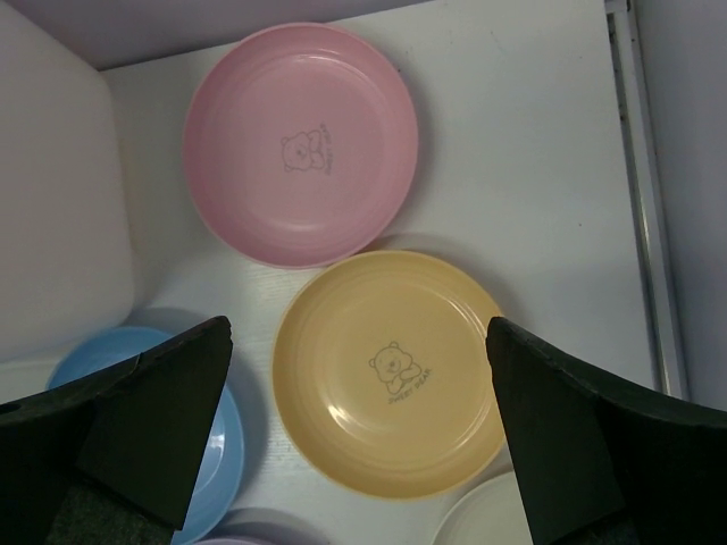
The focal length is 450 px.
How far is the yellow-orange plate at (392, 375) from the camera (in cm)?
36.2
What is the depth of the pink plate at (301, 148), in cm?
36.7
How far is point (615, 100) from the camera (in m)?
0.345
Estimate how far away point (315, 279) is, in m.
0.356
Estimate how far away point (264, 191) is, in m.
0.387
